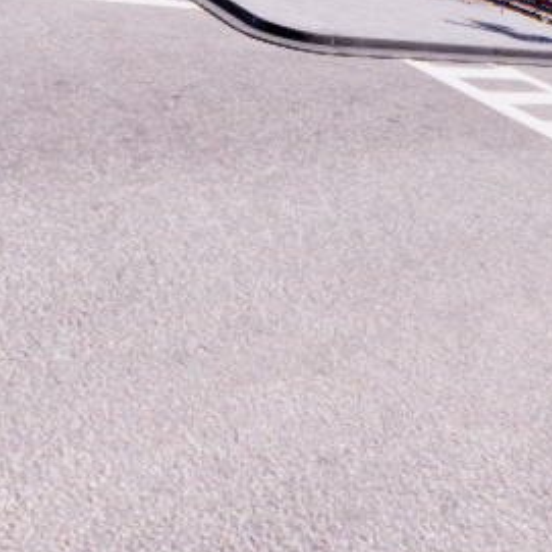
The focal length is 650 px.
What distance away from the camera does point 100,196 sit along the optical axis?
5.60 m

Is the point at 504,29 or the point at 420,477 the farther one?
the point at 504,29

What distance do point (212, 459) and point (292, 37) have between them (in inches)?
364

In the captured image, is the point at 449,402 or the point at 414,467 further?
the point at 449,402

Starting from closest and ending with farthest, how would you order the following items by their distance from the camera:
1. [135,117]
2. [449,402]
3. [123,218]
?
[449,402], [123,218], [135,117]

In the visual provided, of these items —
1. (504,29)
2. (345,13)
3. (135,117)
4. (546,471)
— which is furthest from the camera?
(504,29)

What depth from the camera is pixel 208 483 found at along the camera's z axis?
3377mm

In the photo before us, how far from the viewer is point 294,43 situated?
11.0 m

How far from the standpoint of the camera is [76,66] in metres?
8.31

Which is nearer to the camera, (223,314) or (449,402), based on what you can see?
(449,402)

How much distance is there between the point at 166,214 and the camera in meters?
5.49

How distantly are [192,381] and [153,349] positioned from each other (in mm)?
355

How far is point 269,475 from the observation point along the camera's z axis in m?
3.45

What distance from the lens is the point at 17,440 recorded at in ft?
11.4

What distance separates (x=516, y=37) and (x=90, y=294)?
45.3 ft

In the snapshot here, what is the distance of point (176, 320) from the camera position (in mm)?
4370

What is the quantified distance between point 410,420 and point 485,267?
82.8 inches

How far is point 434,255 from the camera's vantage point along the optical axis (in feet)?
18.1

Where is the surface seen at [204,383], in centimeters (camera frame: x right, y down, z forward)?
(-37, 58, 393)

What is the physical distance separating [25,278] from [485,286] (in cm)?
336

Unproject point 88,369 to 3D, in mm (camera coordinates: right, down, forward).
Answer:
(-994, 484, 3929)

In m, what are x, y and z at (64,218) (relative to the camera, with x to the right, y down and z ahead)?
(-1.55, -0.47, 5.23)

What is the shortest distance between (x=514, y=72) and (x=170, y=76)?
757 cm
